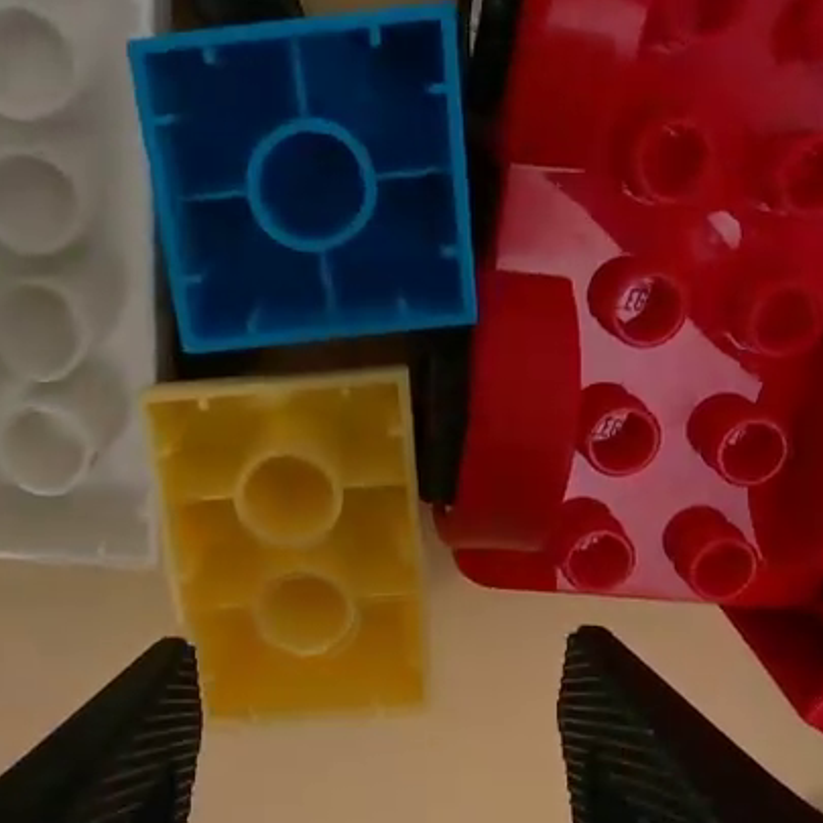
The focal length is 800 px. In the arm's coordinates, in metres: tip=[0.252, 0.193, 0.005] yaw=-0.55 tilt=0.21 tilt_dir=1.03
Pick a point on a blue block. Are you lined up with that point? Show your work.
Blue block: at (413, 291)
Going straight down, the gripper lands at: (383, 644)
Offset right in the picture ≈ 0.004 m
Offset up in the picture ≈ 0.046 m
Picture right, in the arm's axes = (cos(yaw), sin(yaw)) = (cos(-0.55), sin(-0.55)) = (0.853, -0.523)
Picture up, in the arm's axes = (-sin(yaw), cos(yaw)) = (0.523, 0.853)
Move = offset right × picture right + offset up × picture up = 0.004 × (0.853, -0.523) + 0.046 × (0.523, 0.853) = (0.027, 0.037) m
Goal = tip + move = (0.252, 0.193) + (0.027, 0.037) = (0.279, 0.230) m
Distance to move = √(0.027² + 0.037²) = 0.046 m
Lined up (within 0.02 m)? 0.046 ≥ 0.02, so no
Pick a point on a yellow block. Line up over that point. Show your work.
Yellow block: at (305, 549)
Going straight down, the gripper lands at: (383, 644)
Offset right in the picture ≈ -0.010 m
Offset up in the picture ≈ 0.013 m
Picture right, in the arm's axes = (cos(yaw), sin(yaw)) = (cos(-0.55), sin(-0.55)) = (0.853, -0.523)
Picture up, in the arm's axes = (-sin(yaw), cos(yaw)) = (0.523, 0.853)
Move = offset right × picture right + offset up × picture up = -0.010 × (0.853, -0.523) + 0.013 × (0.523, 0.853) = (-0.002, 0.016) m
Goal = tip + move = (0.252, 0.193) + (-0.002, 0.016) = (0.250, 0.209) m
Distance to move = √((-0.002)² + 0.016²) = 0.016 m
Lined up to begin with (within 0.02 m)? 0.016 < 0.02, so yes
